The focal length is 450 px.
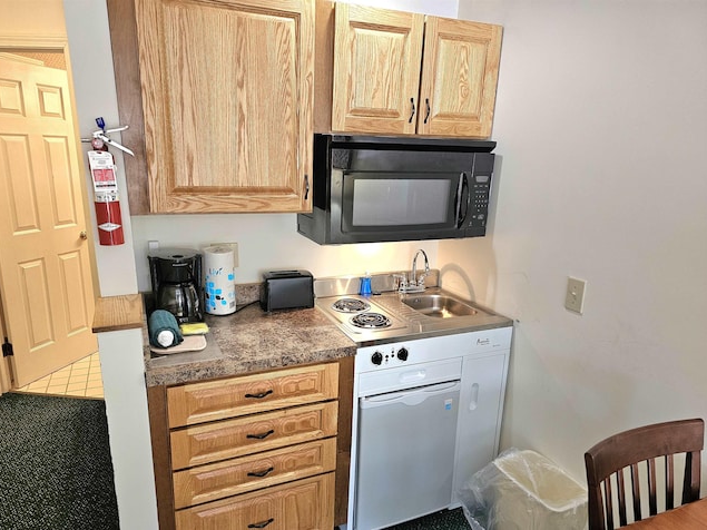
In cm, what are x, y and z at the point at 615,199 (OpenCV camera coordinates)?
(87, -22, 151)

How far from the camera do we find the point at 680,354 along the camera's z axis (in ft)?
4.47

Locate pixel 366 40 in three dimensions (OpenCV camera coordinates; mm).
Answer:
(49, -827, 1671)

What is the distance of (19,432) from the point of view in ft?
8.16

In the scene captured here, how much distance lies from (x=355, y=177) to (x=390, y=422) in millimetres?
958

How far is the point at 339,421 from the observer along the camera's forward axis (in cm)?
171

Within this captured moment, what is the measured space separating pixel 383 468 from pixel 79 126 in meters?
1.63

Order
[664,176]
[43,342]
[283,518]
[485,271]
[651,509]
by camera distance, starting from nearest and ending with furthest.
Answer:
[651,509] < [664,176] < [283,518] < [485,271] < [43,342]

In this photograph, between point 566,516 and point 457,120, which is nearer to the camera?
point 566,516

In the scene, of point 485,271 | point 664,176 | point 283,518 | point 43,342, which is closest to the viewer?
point 664,176

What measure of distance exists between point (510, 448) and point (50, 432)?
7.92ft

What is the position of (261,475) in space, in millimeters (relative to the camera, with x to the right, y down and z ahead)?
(-332, 757, 1625)

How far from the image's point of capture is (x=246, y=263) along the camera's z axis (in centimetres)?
205

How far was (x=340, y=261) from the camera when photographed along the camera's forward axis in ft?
7.29

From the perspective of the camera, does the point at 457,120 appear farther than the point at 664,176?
Yes

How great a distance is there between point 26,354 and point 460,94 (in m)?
3.06

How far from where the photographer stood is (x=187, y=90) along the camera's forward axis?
147 cm

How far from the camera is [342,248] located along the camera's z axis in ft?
7.24

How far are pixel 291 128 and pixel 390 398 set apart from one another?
1.08m

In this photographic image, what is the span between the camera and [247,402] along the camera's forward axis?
1541 millimetres

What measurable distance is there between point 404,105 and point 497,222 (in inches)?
25.7

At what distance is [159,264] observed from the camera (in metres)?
1.74
